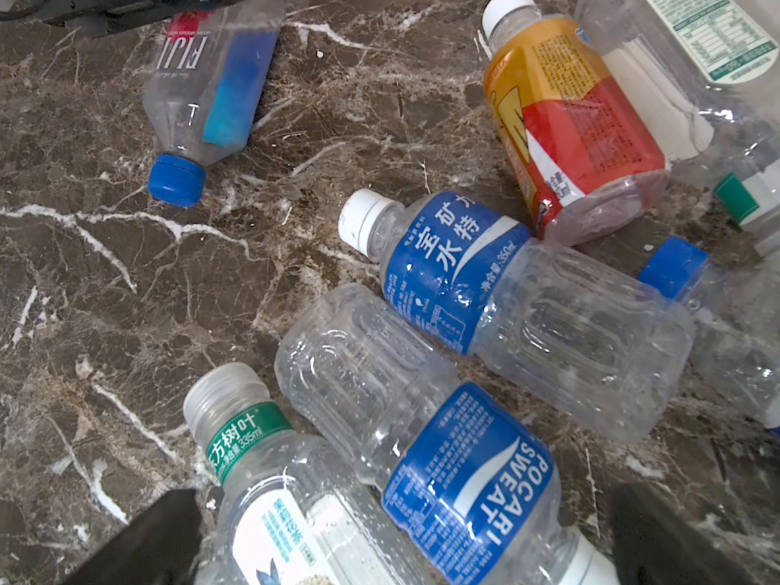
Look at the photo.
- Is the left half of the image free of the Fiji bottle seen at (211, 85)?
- no
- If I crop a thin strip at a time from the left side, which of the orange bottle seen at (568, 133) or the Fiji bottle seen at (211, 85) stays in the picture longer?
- the orange bottle
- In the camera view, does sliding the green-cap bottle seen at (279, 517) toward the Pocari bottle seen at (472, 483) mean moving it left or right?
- right
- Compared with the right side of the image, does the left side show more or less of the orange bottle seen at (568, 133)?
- less
